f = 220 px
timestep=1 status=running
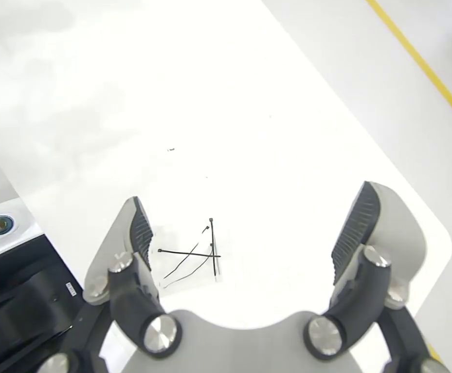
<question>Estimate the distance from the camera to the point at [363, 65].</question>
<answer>135.8 centimeters</answer>
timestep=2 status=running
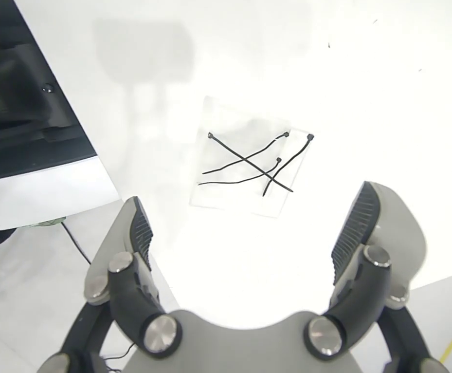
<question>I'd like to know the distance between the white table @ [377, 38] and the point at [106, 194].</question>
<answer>62.4 centimeters</answer>
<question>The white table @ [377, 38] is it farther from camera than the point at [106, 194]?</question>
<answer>nope</answer>
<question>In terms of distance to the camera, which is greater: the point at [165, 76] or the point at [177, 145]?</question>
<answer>the point at [177, 145]</answer>
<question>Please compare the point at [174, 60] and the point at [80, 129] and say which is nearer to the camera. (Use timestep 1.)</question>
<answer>the point at [80, 129]</answer>
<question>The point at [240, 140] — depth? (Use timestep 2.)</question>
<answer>22.3 centimeters</answer>
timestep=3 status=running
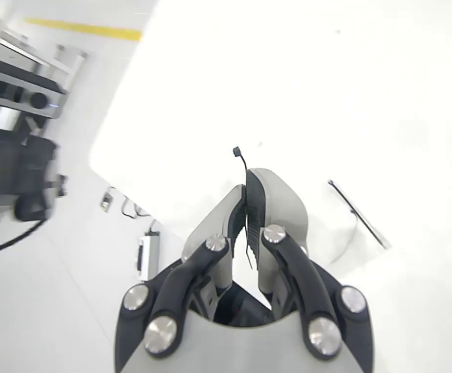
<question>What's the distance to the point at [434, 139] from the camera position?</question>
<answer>22.6 centimeters</answer>
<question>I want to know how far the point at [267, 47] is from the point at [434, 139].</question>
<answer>29.7 centimeters</answer>
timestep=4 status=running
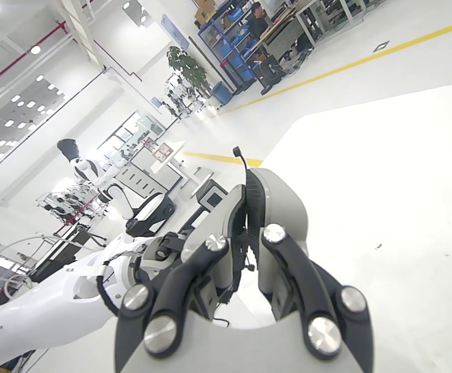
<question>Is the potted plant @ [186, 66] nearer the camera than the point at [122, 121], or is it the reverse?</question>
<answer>the potted plant @ [186, 66]</answer>
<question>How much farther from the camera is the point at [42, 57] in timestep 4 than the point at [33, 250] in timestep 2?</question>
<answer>489.2 centimeters</answer>
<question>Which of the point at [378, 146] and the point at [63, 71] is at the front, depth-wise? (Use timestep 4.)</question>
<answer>the point at [378, 146]</answer>
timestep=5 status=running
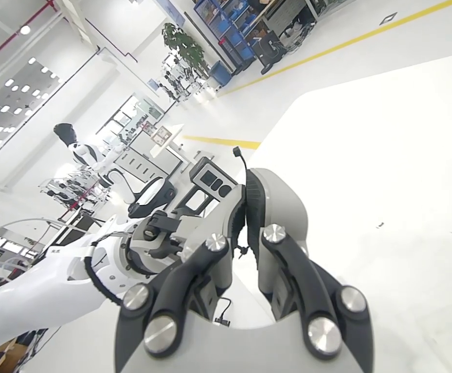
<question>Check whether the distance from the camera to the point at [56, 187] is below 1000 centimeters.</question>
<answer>yep</answer>
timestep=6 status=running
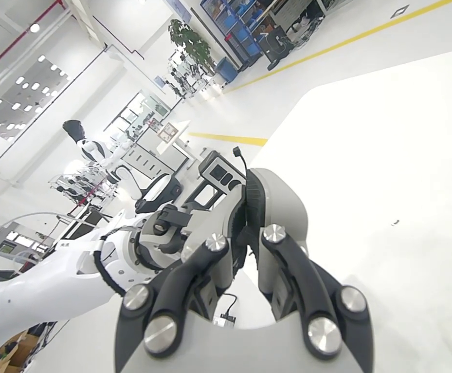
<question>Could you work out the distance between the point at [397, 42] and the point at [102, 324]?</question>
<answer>374.5 centimeters</answer>
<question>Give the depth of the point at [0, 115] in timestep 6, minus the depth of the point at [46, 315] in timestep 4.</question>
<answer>554.1 centimeters</answer>
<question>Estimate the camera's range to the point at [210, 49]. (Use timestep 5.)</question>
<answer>474.9 centimeters</answer>
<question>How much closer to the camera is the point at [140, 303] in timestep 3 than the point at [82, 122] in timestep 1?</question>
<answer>30.5 centimeters</answer>
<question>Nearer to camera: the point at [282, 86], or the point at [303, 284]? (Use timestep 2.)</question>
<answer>the point at [282, 86]</answer>
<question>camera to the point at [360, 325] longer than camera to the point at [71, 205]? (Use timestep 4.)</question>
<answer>nope</answer>
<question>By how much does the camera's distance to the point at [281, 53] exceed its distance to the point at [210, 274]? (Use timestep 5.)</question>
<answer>337.2 centimeters</answer>
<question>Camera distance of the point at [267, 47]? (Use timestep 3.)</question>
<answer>37.6 centimeters</answer>
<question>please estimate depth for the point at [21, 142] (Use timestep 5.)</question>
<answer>579.9 centimeters</answer>
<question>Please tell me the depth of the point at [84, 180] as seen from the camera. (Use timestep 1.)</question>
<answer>35.6 centimeters</answer>
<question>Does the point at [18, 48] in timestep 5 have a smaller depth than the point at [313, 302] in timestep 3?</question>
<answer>nope</answer>
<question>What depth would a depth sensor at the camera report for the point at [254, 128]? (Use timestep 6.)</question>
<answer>270.5 centimeters</answer>
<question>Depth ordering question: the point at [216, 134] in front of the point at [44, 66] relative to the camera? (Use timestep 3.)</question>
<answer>yep</answer>
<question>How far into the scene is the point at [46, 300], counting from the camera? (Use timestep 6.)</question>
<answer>32.2 centimeters</answer>
